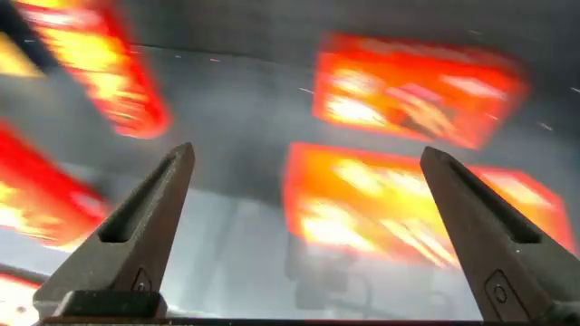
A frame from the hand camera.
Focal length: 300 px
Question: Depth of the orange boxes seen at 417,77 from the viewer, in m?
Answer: I'd say 0.320 m.

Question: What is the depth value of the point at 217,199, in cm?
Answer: Roughly 34.7 cm.

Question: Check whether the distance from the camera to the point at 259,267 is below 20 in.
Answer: yes

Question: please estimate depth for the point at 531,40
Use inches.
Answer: I'd estimate 11.7 in.

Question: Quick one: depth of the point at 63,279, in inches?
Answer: Around 2.6 in.

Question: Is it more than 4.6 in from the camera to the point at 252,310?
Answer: yes

